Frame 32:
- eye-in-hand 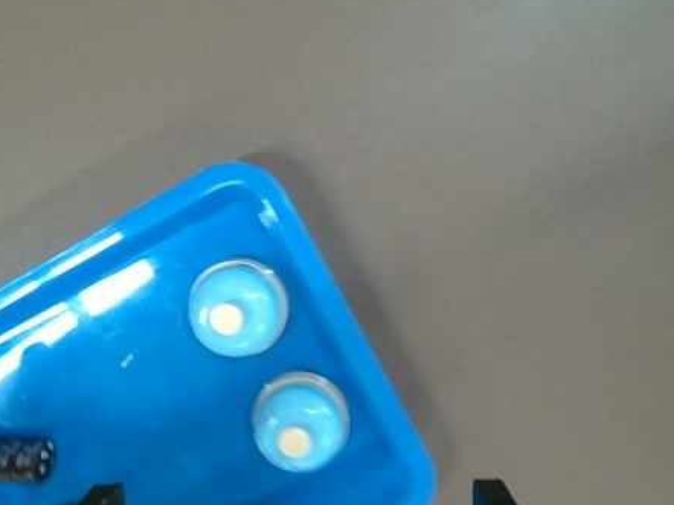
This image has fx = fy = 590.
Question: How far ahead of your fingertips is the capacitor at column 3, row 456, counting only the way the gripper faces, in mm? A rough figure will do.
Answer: 233

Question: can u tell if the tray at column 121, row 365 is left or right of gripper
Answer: left

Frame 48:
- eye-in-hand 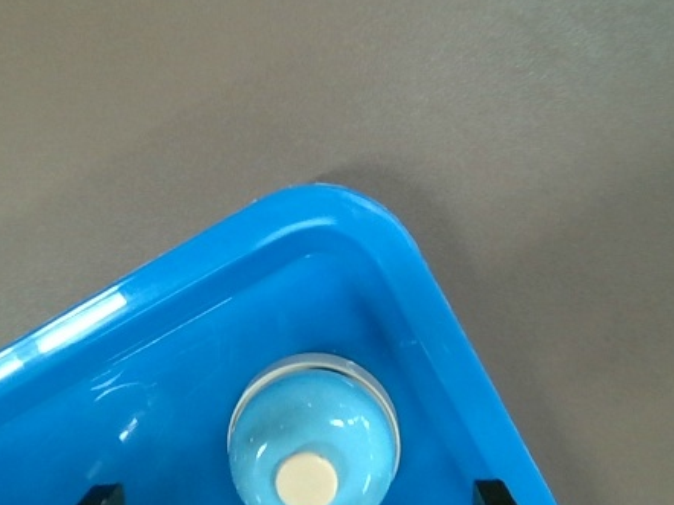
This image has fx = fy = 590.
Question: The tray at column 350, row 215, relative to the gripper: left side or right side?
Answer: right

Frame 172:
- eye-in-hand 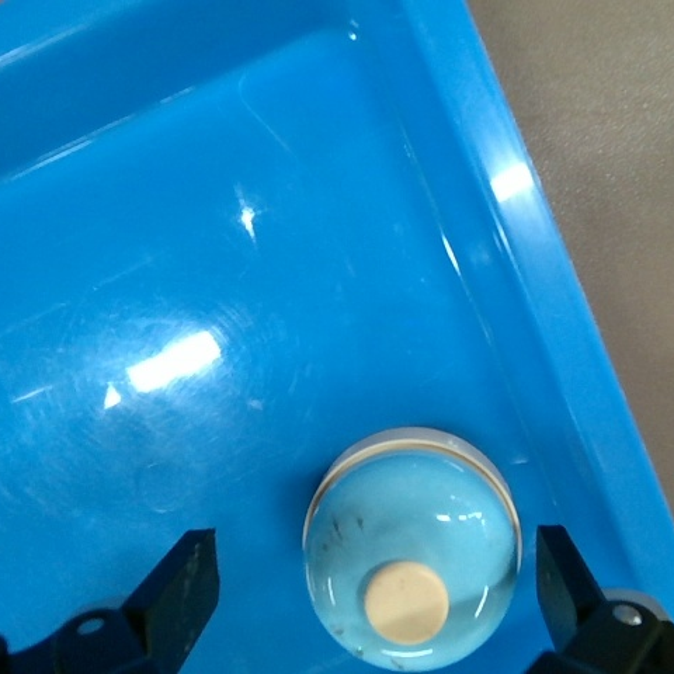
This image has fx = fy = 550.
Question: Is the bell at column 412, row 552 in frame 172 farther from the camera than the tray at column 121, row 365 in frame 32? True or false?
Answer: false

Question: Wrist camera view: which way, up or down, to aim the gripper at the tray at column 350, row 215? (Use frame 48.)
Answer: up

